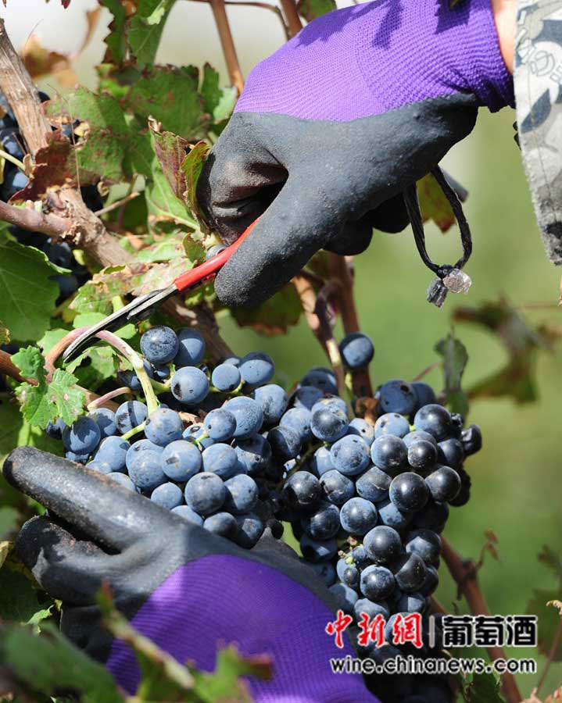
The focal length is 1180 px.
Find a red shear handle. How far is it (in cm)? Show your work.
Location: (209, 265)
Endpoints: (177, 289), (256, 221)
Size in the image = sqrt((256 - 177)^2 + (289 - 221)^2) = 104 px
Actual size: about 3.9 cm
Depth = focal length * actual size / size in the image = 1180 * 3.9 / 104 = 44.2 cm
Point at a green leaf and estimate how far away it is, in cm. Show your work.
Location: (454, 372)
Endpoints: (449, 332), (460, 414)
Size in the image = sqrt((460 - 449)^2 + (414 - 332)^2) = 83 px
Actual size: about 3.8 cm
Depth = focal length * actual size / size in the image = 1180 * 3.8 / 83 = 54.0 cm
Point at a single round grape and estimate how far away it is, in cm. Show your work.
Location: (245, 415)
Endpoints: (238, 396), (251, 436)
Size in the image = sqrt((251 - 238)^2 + (436 - 396)^2) = 42 px
Actual size: about 1.5 cm
Depth = focal length * actual size / size in the image = 1180 * 1.5 / 42 = 42.1 cm
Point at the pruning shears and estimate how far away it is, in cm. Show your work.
Location: (155, 298)
Endpoints: (62, 355), (255, 223)
Size in the image = sqrt((255 - 62)^2 + (355 - 223)^2) = 234 px
Actual size: about 8.7 cm
Depth = focal length * actual size / size in the image = 1180 * 8.7 / 234 = 43.9 cm
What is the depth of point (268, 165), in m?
0.447
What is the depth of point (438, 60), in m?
0.427
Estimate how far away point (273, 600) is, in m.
0.401
